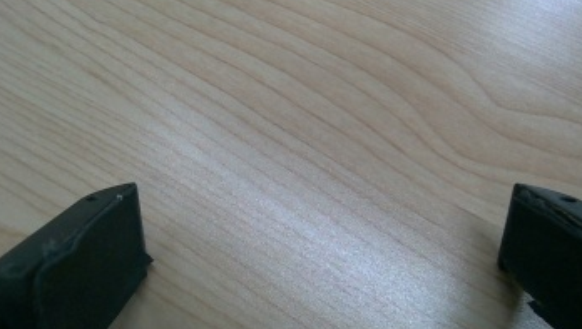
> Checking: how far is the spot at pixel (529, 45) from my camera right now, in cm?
The spot at pixel (529, 45) sits about 13.4 centimeters away.
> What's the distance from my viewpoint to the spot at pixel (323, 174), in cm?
Somewhere near 11.1 centimeters.
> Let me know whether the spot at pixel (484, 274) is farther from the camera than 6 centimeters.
Yep
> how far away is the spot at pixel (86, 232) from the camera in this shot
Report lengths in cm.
About 6.6 centimeters from the camera.
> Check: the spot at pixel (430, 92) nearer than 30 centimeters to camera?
Yep
